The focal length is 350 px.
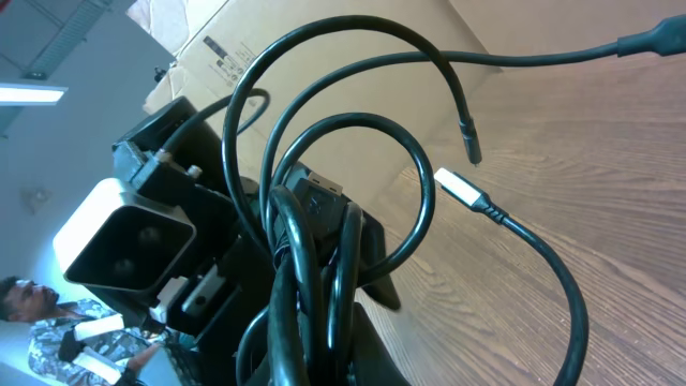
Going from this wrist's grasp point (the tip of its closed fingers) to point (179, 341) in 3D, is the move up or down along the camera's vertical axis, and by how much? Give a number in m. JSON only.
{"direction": "down", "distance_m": 0.048}

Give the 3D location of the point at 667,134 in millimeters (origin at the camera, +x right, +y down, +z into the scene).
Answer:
(438, -76, 463)

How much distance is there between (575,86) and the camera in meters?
0.690

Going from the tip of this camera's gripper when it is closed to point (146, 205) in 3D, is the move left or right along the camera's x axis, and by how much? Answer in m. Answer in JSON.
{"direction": "left", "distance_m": 0.083}

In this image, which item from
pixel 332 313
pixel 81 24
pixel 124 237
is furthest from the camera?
pixel 81 24

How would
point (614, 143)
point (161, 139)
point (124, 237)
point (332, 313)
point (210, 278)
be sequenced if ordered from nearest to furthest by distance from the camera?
1. point (332, 313)
2. point (124, 237)
3. point (210, 278)
4. point (161, 139)
5. point (614, 143)

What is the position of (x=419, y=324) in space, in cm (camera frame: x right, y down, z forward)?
(13.2, 22.0, 57.7)

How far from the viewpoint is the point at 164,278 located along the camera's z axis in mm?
178

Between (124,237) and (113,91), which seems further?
(113,91)

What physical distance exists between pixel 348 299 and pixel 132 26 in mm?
4124

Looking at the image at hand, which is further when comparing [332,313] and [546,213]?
[546,213]

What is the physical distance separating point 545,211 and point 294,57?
745 millimetres

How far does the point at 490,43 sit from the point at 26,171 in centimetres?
420.3

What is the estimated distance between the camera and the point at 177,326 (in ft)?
0.605

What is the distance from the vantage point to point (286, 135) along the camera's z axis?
1012 mm

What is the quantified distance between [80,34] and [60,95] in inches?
24.02

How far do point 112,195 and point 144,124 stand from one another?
8.8 cm

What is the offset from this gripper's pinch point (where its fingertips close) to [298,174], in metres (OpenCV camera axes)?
(-0.020, -0.043, 0.071)

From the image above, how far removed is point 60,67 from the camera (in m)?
3.266

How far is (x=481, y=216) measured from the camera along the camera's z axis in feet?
2.105

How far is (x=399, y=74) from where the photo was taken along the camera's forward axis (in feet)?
3.351

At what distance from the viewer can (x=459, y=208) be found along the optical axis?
710mm

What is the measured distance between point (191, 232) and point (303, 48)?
2.980 feet

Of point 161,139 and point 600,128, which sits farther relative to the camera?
point 600,128

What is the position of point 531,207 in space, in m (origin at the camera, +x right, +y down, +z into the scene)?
(0.309, 0.026, 0.562)

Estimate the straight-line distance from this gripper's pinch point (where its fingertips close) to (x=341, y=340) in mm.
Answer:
20

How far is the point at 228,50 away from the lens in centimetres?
94.2
